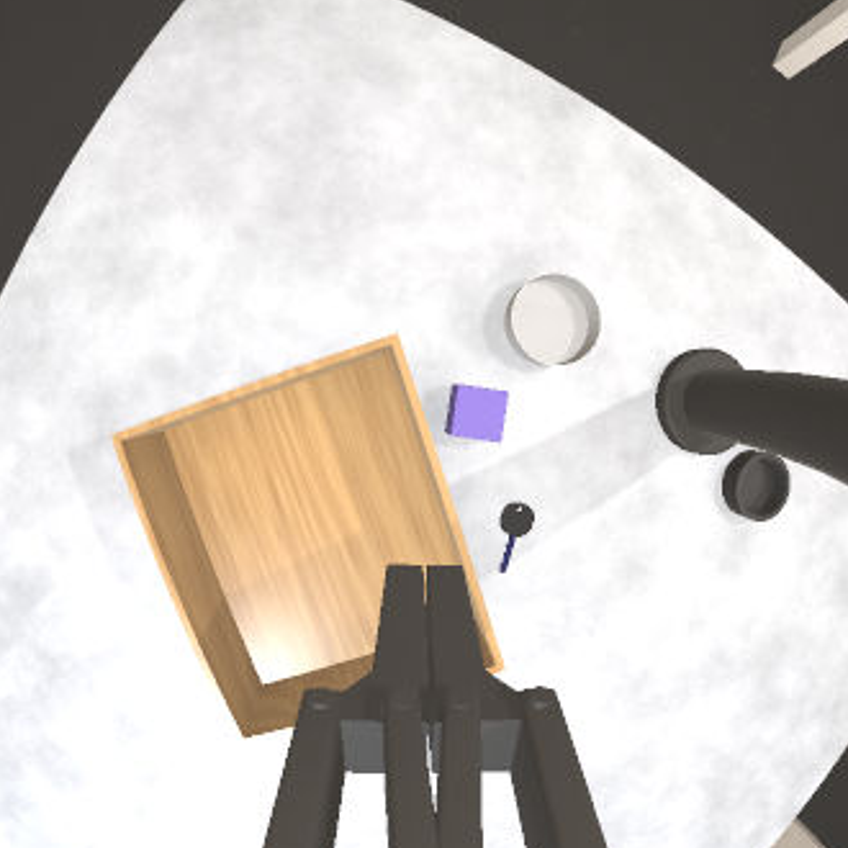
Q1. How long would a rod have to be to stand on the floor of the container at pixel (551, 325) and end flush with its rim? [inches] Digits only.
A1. 1

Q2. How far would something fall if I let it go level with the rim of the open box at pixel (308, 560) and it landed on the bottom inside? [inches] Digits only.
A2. 4

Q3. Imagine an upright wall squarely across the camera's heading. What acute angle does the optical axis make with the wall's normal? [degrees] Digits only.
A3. 84

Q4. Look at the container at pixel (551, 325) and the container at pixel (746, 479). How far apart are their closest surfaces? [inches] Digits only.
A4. 7

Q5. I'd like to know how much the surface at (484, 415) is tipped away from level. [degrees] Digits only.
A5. 0

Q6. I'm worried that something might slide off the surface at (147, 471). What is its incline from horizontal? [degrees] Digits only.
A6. 90

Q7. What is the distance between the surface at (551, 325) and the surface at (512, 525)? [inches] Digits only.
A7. 6

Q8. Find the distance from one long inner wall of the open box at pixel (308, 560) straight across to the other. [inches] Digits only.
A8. 7

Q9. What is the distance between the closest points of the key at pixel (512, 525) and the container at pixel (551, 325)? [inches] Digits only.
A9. 4

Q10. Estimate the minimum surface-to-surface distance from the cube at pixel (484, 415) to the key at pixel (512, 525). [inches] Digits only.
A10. 2

